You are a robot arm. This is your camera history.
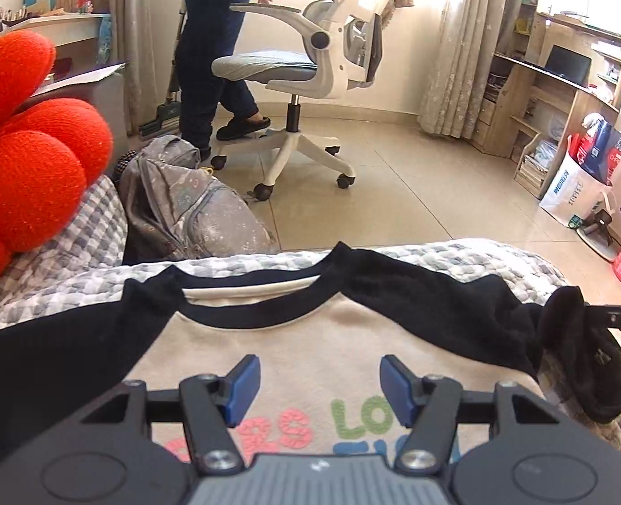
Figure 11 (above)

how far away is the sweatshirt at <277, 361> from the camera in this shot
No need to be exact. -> around 0.21 m
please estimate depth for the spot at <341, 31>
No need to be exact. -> around 0.85 m
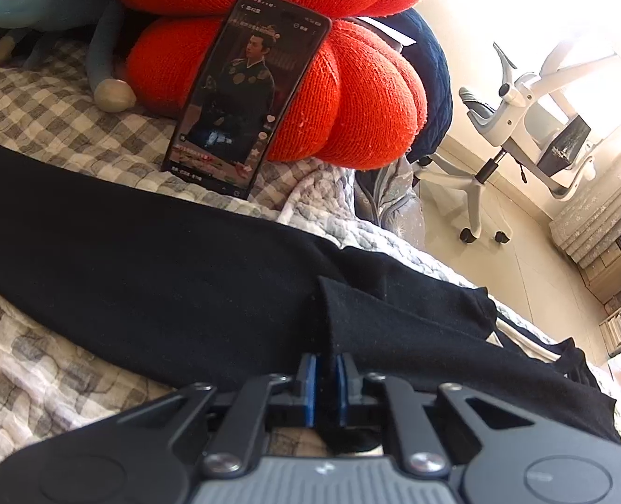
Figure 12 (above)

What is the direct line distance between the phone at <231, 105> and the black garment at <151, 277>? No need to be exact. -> around 0.14 m
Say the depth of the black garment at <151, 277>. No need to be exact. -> around 0.18 m
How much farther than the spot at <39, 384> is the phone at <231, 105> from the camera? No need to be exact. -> around 0.12 m
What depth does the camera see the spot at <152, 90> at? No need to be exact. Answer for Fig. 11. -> around 1.57 m
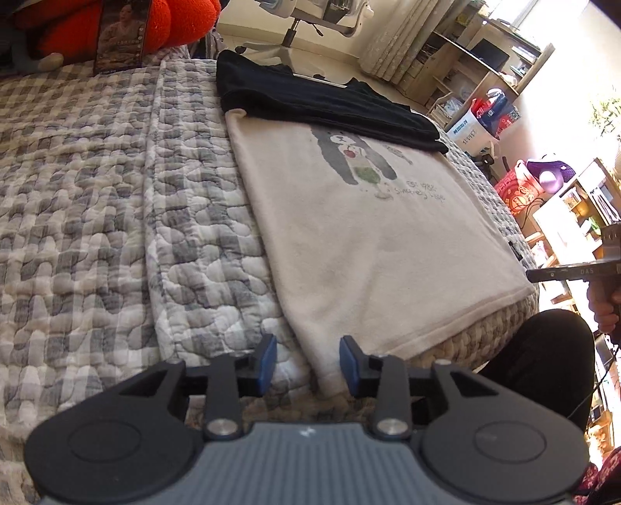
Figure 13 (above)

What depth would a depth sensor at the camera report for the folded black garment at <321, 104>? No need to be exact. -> around 0.34 m
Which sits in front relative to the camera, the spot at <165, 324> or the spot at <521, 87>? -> the spot at <165, 324>
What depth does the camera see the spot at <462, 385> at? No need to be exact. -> around 0.08 m
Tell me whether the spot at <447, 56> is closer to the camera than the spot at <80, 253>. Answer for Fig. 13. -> no
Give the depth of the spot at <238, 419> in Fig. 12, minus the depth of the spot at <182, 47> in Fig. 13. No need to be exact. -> -0.35 m
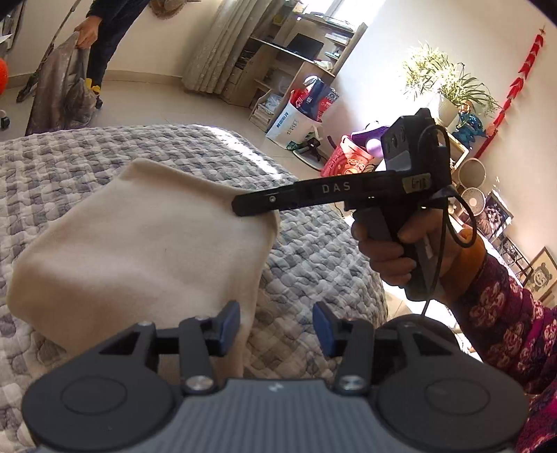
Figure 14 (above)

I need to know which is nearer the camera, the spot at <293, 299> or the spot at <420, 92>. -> the spot at <293, 299>
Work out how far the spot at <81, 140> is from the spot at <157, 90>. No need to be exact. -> around 1.90 m
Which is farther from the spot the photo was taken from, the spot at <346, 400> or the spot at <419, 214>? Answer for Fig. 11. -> the spot at <419, 214>
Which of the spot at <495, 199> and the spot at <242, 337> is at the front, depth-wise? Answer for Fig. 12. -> the spot at <242, 337>
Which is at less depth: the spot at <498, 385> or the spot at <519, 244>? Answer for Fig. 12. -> the spot at <498, 385>
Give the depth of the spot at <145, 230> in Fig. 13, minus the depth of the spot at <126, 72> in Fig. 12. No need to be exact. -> -0.10 m
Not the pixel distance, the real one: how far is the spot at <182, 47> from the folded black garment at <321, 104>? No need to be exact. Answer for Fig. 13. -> around 0.38 m
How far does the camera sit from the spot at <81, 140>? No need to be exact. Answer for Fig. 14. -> around 0.29 m
